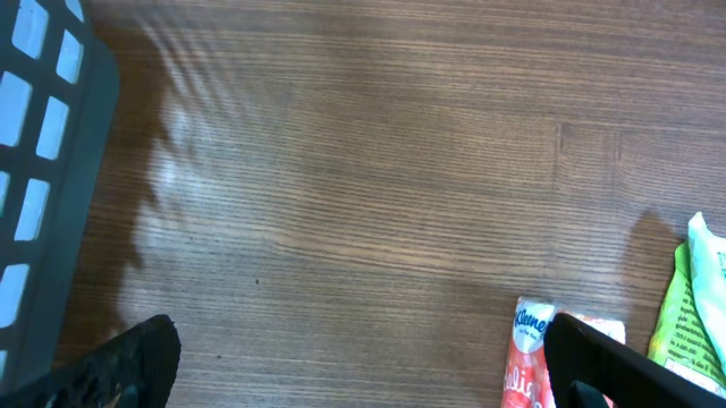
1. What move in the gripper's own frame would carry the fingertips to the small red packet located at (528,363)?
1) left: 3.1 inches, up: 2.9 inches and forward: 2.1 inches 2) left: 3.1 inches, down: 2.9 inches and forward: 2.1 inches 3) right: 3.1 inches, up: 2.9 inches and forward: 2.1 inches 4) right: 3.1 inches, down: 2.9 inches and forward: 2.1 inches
4
